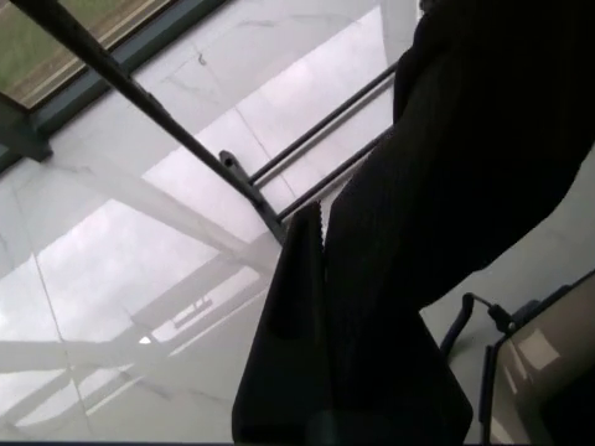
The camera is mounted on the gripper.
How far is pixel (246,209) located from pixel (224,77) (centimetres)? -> 43.0 cm.
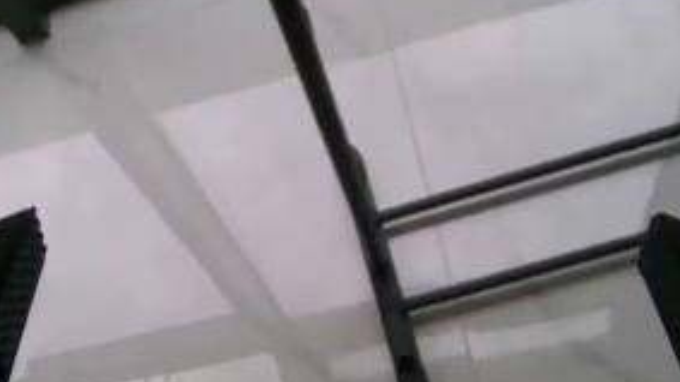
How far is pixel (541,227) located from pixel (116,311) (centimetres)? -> 59.7 cm.
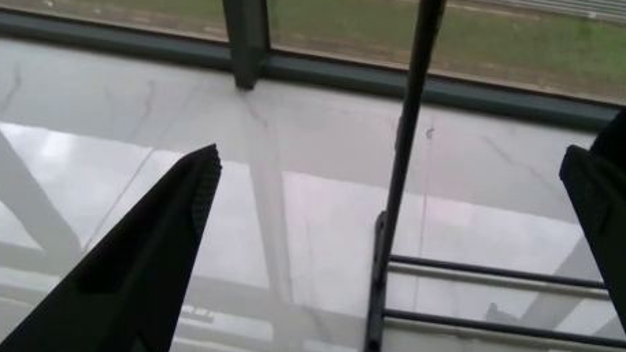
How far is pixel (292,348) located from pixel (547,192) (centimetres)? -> 76.5 cm.
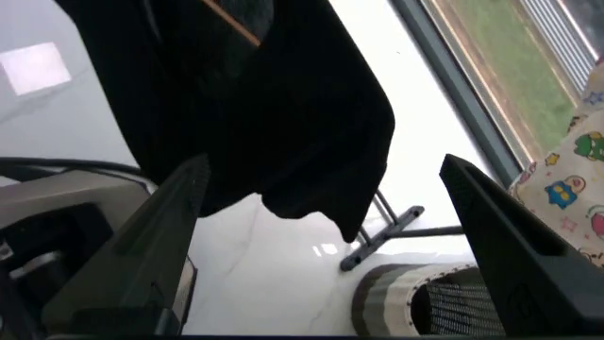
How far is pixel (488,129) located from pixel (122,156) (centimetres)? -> 138.0 cm.
